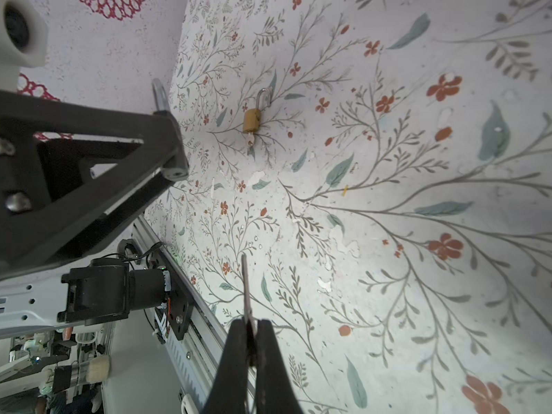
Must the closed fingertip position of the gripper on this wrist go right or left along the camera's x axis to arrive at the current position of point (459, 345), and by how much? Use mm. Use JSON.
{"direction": "right", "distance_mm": 114}

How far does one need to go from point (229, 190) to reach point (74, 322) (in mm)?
266

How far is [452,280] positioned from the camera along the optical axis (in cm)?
15.0

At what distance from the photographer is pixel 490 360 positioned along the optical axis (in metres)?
0.136

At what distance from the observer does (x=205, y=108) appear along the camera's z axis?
396 millimetres

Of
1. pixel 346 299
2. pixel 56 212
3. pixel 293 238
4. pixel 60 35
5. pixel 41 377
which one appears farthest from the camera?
pixel 41 377

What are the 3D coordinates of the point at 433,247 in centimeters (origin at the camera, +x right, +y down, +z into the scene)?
(9.8, 2.4, 15.7)

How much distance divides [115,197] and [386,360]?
0.191 m

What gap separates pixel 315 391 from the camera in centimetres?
20.2

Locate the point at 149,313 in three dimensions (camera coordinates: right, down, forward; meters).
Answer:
(-0.273, 0.213, 0.475)

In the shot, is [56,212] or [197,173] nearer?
[56,212]

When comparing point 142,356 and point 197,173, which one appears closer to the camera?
point 197,173

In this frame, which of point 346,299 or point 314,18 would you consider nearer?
point 346,299

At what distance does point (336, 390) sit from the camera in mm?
190

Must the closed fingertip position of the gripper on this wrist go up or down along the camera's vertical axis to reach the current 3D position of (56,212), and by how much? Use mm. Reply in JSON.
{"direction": "up", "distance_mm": 46}

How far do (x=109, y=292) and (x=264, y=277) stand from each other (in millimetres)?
236

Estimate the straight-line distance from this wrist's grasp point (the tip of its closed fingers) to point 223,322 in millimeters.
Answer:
230

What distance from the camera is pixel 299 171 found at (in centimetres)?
23.6

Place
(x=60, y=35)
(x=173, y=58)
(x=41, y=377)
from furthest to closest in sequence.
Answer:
(x=41, y=377)
(x=173, y=58)
(x=60, y=35)

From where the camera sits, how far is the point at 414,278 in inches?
6.39

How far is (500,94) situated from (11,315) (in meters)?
0.494

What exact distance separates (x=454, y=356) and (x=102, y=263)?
0.409 m

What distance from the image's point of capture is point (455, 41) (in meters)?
0.159

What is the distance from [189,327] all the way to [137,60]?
591 mm

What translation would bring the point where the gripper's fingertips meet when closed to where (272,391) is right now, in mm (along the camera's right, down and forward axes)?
(10, -3, -34)

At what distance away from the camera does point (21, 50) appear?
0.360ft

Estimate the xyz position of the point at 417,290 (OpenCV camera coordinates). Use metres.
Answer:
(0.090, 0.050, 0.161)
